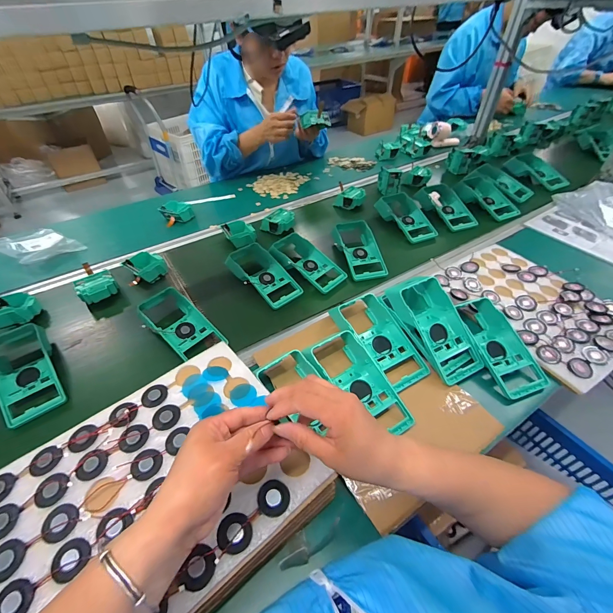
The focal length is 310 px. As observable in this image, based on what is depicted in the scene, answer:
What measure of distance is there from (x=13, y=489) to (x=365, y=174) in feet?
3.98

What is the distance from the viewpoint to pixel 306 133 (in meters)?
1.07

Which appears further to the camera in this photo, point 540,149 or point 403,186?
point 540,149

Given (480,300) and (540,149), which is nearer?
(480,300)

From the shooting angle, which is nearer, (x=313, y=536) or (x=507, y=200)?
(x=313, y=536)

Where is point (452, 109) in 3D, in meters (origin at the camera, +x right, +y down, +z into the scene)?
(0.722, -0.978, 1.650)

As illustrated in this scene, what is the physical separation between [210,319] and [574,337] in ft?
2.20

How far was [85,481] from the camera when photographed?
1.074 feet

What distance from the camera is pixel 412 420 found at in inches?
18.16

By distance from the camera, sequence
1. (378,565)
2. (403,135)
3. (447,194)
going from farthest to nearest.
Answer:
(403,135) → (447,194) → (378,565)

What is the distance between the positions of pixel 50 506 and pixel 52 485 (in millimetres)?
20

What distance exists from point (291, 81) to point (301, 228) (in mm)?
484

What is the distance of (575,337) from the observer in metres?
0.58

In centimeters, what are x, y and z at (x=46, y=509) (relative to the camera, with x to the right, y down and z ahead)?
(-27.5, 21.5, 30.9)

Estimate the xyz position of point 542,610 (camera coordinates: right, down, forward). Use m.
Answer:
(0.153, 0.199, 0.204)

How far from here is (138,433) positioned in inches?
14.44

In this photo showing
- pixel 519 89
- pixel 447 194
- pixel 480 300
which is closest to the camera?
pixel 480 300

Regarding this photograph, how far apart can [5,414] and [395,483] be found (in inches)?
23.01

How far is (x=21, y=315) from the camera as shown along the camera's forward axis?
0.60 meters

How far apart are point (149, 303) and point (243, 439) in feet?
1.38

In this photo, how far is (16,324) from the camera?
602 mm

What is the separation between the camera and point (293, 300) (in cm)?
66.7

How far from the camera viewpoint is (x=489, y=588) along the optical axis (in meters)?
0.24
